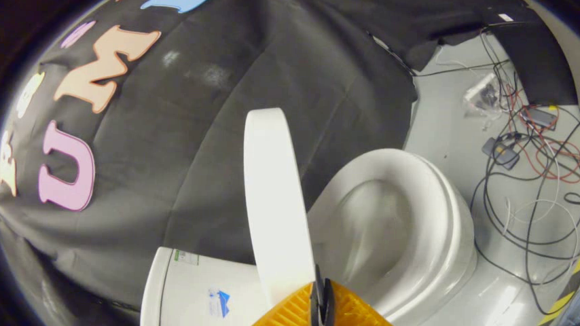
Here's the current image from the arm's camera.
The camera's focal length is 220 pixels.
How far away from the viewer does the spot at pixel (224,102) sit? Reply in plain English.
Somewhere near 27.6 in.

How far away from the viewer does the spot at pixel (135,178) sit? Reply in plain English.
Somewhere near 23.6 in.

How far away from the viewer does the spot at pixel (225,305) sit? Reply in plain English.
Somewhere near 14.4 in.

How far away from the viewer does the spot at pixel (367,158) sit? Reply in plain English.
Somewhere near 15.1 in.

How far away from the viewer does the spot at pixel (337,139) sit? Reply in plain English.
Somewhere near 32.0 in.

